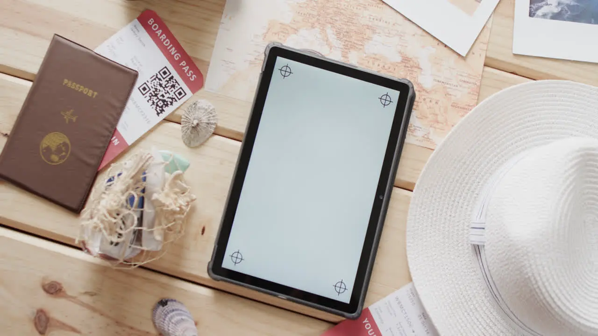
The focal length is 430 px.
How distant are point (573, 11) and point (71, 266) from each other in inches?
32.3

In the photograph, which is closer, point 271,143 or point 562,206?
point 562,206

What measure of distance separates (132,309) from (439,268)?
1.40 feet

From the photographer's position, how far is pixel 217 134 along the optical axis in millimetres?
632

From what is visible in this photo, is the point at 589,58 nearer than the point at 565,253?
No

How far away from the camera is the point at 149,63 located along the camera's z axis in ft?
2.07

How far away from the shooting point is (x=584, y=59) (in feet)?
2.13

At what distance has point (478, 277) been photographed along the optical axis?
0.58m

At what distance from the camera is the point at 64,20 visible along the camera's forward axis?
629 mm

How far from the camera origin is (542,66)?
65 cm

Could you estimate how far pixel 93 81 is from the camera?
613 mm

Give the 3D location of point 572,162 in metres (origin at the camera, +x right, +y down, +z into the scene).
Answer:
(0.31, -0.01, 0.49)

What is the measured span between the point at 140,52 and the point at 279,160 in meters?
0.26

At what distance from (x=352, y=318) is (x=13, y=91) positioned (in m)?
0.57

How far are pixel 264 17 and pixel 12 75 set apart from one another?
1.23 ft

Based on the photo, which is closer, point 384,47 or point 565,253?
point 565,253

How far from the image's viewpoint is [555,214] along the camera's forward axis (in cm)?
48

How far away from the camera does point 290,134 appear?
59 centimetres

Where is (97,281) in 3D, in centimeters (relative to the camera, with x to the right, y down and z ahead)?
(-28, 16, 61)

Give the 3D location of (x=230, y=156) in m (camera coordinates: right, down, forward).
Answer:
(-0.10, -0.02, 0.63)

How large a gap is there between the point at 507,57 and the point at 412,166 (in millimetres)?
222
